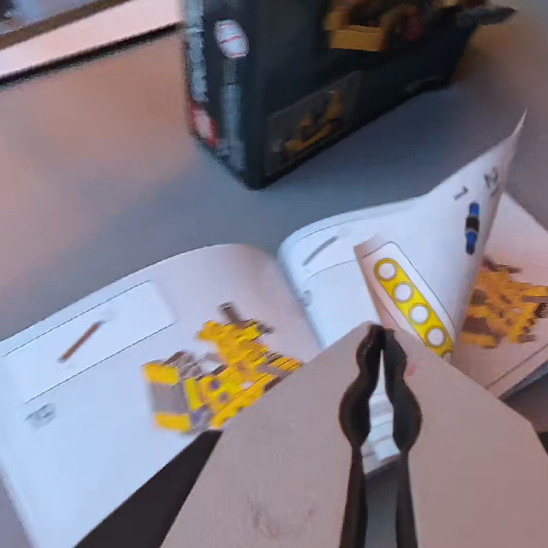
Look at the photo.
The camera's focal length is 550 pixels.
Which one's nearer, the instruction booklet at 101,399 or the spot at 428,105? the instruction booklet at 101,399
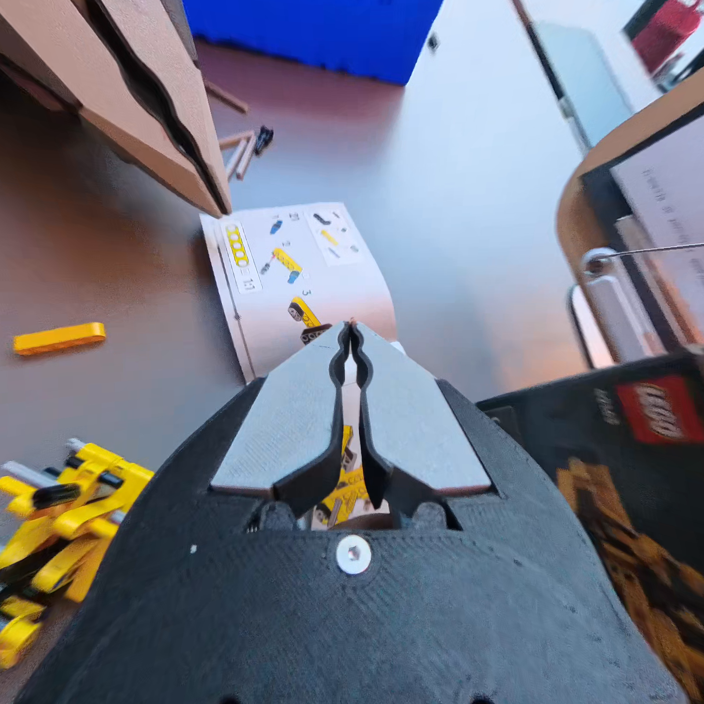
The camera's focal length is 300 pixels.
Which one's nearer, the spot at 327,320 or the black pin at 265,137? the spot at 327,320
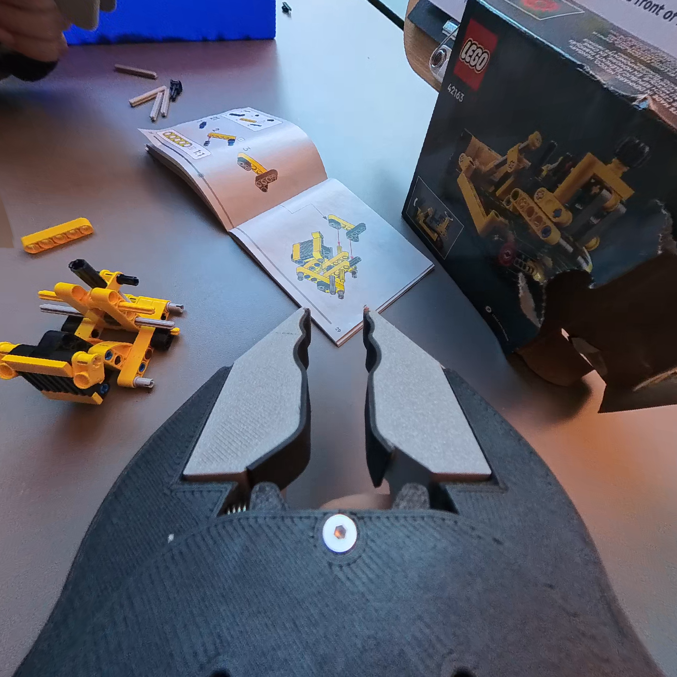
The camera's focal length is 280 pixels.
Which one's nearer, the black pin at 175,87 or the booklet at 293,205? the booklet
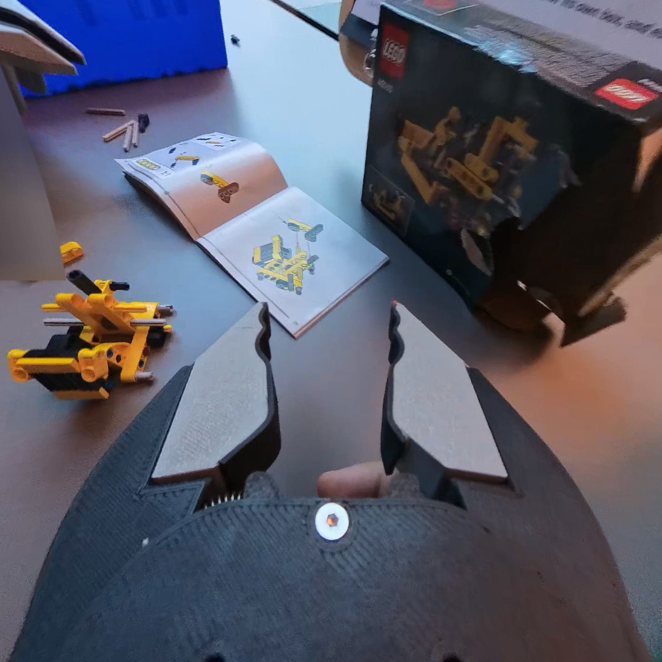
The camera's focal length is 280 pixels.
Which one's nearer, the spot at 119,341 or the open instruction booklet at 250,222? the spot at 119,341
